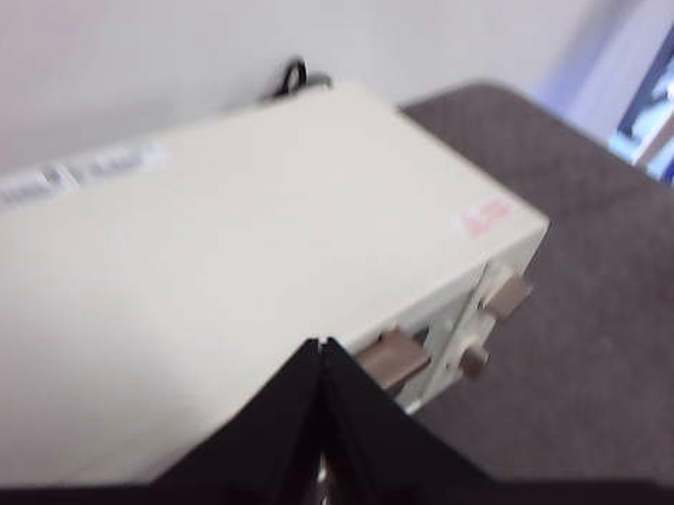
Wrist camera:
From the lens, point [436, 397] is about 0.574 m away.
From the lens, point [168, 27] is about 0.600 m away.
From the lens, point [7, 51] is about 0.515 m away.
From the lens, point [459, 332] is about 0.468 m away.
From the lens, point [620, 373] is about 0.630 m away.
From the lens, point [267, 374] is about 0.313 m away.
